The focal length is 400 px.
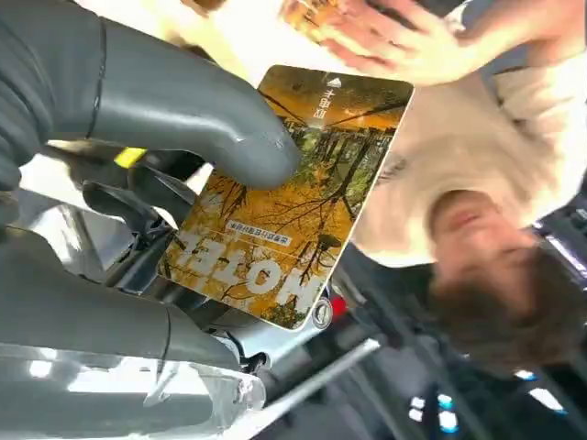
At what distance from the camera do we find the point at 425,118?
769mm

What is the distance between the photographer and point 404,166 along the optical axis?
77.8 cm

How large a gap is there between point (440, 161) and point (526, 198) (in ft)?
0.522

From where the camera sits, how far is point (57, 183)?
17.52 inches

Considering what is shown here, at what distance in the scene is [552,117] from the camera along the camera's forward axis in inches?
25.59

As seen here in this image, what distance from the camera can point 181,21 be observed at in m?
0.372

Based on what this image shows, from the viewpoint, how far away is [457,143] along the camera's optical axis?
2.407 feet

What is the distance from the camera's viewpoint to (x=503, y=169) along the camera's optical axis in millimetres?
701

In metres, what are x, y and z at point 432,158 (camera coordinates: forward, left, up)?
(0.748, -0.261, 0.116)

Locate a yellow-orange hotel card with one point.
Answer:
[290,196]

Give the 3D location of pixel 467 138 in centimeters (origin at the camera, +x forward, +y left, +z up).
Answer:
(73.0, -31.9, 14.9)

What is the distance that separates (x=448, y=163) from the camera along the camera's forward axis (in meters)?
0.729

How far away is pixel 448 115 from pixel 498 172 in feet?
0.473
